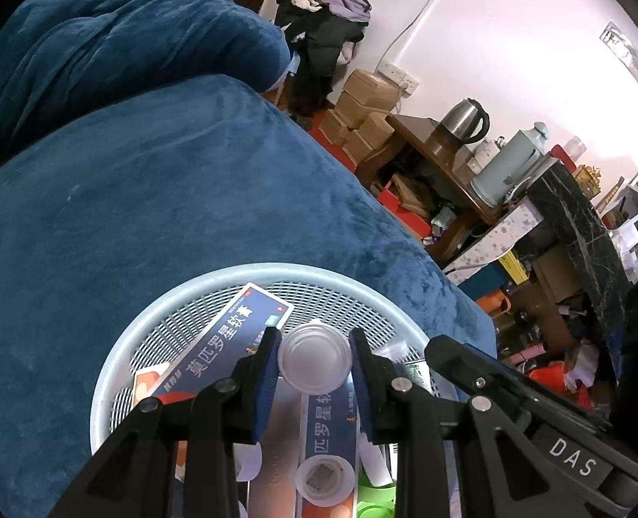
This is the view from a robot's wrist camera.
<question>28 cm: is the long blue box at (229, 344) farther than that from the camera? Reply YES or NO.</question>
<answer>NO</answer>
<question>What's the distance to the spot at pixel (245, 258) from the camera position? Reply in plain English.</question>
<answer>Looks like 28.2 cm.</answer>
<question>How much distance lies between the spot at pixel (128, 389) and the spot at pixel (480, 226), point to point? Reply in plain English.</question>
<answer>About 111.9 cm, straight-line.</answer>
